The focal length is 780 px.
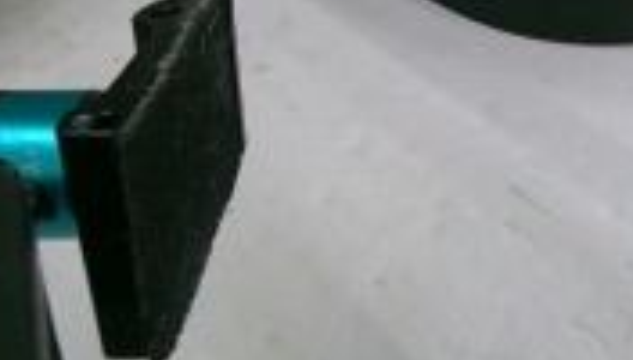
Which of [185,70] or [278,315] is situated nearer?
[185,70]

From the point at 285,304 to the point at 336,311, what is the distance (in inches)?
0.46

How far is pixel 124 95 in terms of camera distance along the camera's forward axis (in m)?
0.080

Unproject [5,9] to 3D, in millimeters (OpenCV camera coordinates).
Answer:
(-100, -56, 261)

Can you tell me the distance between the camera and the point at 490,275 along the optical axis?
7.34 inches

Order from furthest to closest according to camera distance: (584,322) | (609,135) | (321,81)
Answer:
(321,81)
(609,135)
(584,322)

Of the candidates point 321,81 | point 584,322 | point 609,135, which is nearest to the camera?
point 584,322

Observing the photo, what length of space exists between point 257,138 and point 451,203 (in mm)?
57

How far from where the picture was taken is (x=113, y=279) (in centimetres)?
8.0

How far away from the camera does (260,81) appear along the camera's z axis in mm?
232

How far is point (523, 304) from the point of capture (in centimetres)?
18.1

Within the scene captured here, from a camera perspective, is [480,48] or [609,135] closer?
[609,135]

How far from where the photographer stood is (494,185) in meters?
0.202

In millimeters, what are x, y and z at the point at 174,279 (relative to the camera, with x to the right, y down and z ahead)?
(-15, 10, 88)

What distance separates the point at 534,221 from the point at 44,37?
160mm

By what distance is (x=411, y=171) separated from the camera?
0.680 feet

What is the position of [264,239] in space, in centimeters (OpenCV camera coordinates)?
(-1.2, 1.4, 19.8)

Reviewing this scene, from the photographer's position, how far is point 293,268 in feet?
0.630

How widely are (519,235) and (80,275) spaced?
0.106m

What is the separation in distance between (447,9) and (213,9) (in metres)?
0.160

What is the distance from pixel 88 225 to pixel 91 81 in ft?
0.556

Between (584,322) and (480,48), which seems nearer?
(584,322)

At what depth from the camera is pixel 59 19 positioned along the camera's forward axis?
256mm
